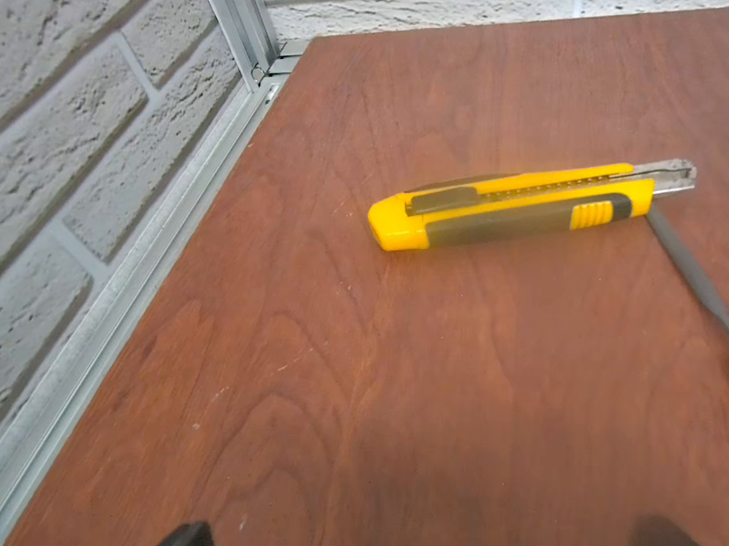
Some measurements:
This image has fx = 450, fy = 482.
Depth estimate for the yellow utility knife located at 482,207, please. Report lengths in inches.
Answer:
roughly 8.6 in
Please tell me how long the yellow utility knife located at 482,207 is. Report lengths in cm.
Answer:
roughly 15.9 cm
